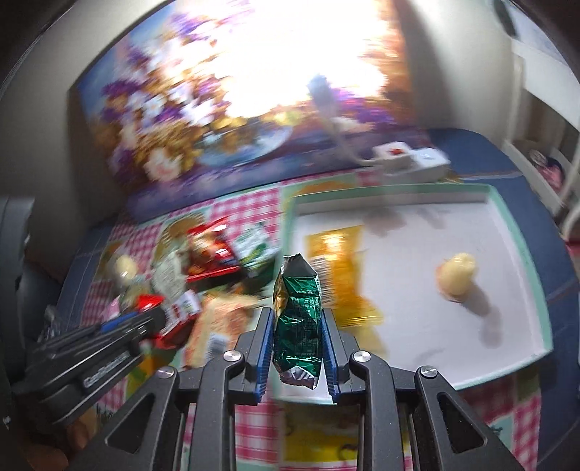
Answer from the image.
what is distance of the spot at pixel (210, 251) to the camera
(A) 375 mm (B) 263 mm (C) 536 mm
B
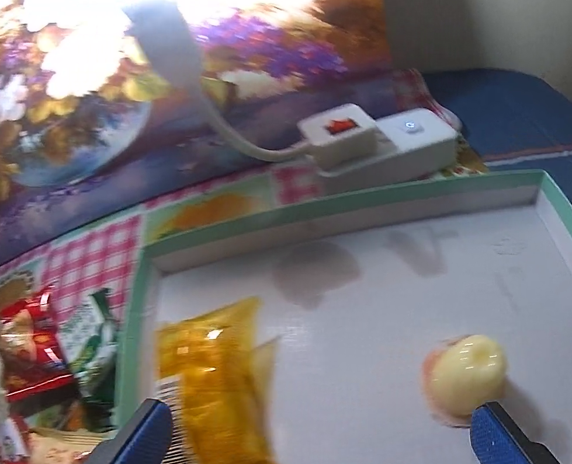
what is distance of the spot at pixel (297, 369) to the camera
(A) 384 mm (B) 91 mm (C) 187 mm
C
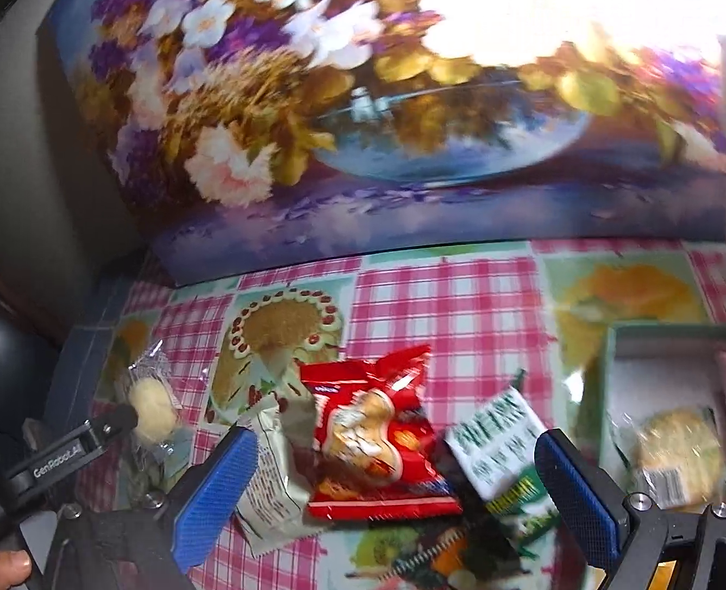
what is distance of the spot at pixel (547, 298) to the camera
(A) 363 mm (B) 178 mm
B
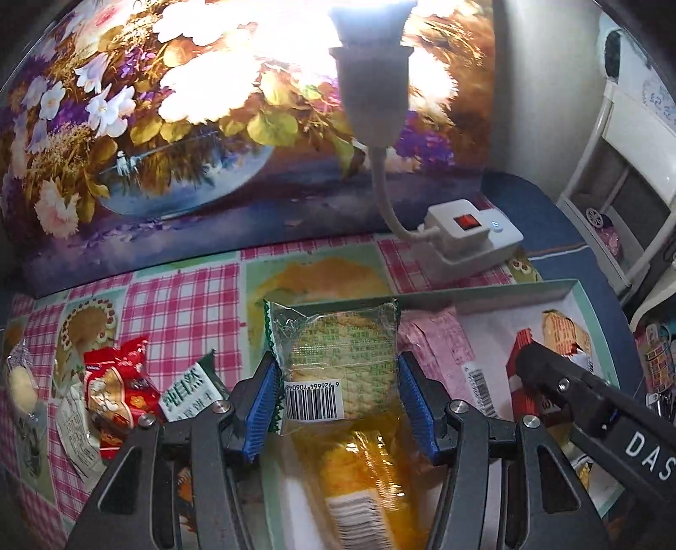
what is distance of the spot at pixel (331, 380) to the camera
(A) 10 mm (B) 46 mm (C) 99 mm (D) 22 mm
C
